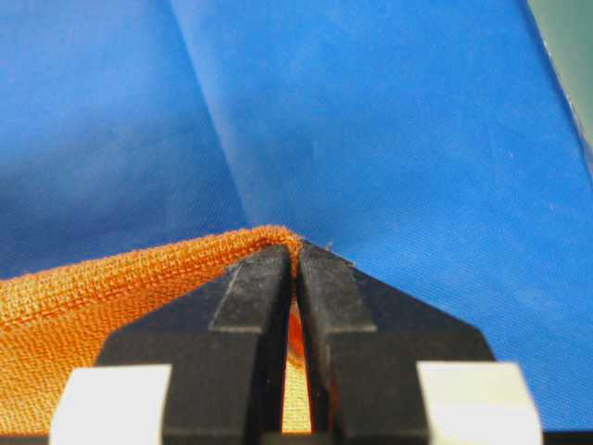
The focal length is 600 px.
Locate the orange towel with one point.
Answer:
(94, 307)

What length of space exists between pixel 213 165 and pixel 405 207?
88mm

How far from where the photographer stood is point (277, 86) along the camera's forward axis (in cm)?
27.7

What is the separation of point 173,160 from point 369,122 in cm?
9.1

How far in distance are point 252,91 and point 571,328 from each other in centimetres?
17.8

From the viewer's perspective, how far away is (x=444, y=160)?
0.280 metres

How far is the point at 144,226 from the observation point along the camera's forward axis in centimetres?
25.4

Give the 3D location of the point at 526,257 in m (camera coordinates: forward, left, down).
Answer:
(0.274, -0.106, 0.012)

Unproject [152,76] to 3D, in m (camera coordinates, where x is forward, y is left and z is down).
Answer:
(0.270, 0.063, -0.069)

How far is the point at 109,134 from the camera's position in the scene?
26.1cm

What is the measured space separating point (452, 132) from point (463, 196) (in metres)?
0.032

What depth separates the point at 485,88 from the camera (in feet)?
0.958

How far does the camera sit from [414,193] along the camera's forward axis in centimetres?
27.4

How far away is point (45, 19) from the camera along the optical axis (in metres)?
0.269

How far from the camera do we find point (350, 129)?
27.7cm
